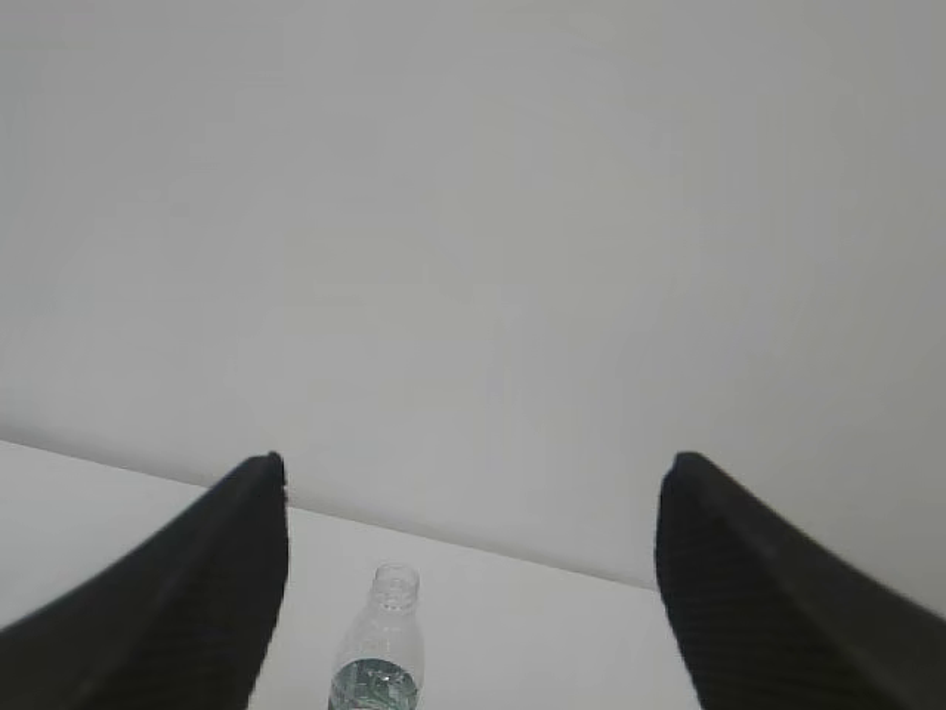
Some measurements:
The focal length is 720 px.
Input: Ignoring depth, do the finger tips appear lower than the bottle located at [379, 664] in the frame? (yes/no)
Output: No.
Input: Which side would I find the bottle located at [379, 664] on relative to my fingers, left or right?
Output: I'd say left.
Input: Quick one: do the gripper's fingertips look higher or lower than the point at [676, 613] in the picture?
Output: The gripper's fingertips are higher in the picture.
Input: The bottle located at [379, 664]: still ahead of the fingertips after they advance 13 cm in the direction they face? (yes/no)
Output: yes
